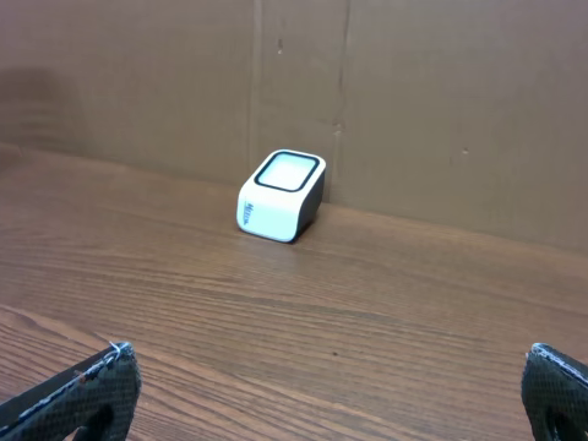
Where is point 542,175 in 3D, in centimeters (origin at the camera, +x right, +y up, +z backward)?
(35.1, 6.3, -53.0)

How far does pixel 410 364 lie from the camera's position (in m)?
0.343

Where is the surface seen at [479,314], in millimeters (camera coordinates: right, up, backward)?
(199, -100, -409)

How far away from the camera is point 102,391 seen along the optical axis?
84 millimetres

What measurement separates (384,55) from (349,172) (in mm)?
179

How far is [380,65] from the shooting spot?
55.8 centimetres

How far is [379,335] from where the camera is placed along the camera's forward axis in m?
0.377

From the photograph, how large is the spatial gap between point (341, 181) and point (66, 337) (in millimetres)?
425

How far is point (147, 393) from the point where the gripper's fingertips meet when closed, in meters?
0.264

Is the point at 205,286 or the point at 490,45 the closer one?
the point at 205,286

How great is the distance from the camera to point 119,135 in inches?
30.13

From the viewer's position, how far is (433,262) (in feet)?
1.640

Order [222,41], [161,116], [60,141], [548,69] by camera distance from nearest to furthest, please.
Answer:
[548,69] → [222,41] → [161,116] → [60,141]

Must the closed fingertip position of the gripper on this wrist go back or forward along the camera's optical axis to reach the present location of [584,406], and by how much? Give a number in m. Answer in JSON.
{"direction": "back", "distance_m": 0.027}

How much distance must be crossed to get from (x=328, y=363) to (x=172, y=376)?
0.421 feet

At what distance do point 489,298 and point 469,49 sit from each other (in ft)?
1.070

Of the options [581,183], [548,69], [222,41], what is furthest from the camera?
[222,41]

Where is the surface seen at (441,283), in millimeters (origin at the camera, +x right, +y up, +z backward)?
(176, -75, -459)

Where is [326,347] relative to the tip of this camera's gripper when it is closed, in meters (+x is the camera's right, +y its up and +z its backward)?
(0.022, -0.081, -0.265)

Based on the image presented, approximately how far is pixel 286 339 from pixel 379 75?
397 mm

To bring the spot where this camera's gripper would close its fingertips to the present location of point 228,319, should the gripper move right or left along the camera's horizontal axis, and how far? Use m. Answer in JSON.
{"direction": "left", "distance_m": 0.070}

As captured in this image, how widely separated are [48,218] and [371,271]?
0.437 meters

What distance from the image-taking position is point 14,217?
1.841ft

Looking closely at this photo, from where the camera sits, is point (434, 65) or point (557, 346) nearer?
point (557, 346)

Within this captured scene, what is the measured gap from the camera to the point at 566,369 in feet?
0.243

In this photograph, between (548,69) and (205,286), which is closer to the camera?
(205,286)

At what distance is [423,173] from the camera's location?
0.590 metres
